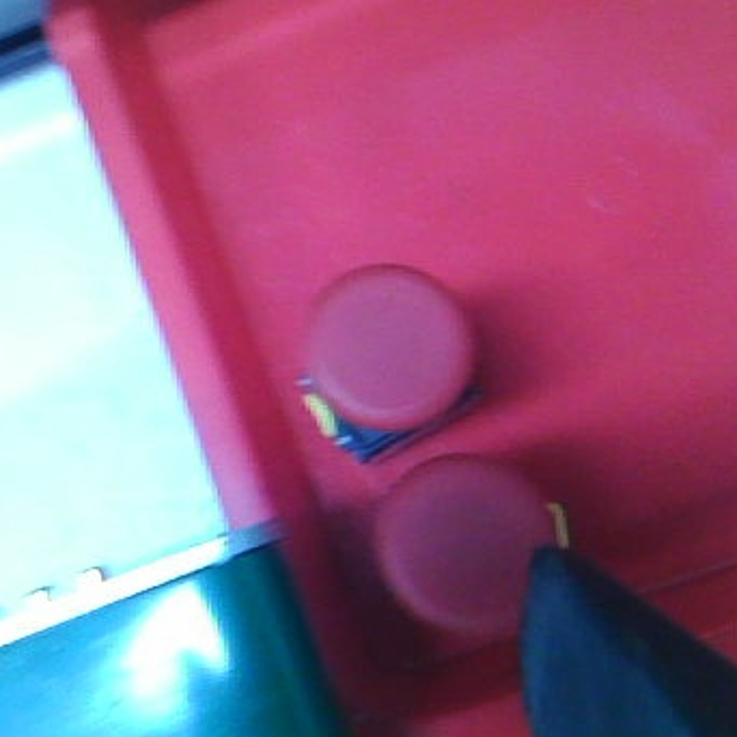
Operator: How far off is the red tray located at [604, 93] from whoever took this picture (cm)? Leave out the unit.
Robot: 29.8
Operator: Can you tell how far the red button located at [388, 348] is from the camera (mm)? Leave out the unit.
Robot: 226
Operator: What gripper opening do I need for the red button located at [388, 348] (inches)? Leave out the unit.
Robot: 1.4
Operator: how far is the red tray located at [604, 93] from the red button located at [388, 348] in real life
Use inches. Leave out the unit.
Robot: 4.9
